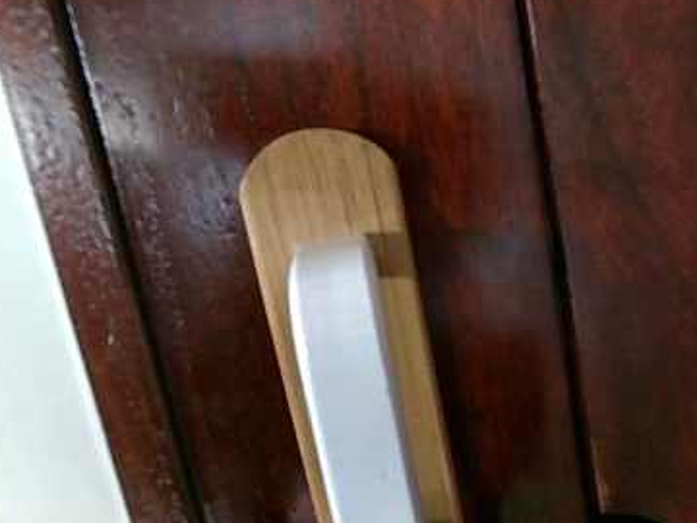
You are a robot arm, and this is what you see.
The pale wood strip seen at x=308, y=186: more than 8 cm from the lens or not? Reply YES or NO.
YES

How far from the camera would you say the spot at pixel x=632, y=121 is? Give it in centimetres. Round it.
The spot at pixel x=632, y=121 lies at roughly 14 cm from the camera.

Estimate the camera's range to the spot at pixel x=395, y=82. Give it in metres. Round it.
The distance from the camera to the spot at pixel x=395, y=82 is 0.14 m.

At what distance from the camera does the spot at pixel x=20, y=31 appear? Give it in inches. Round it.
The spot at pixel x=20, y=31 has a depth from the camera of 6 in.

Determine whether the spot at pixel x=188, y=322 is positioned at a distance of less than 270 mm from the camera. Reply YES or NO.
YES

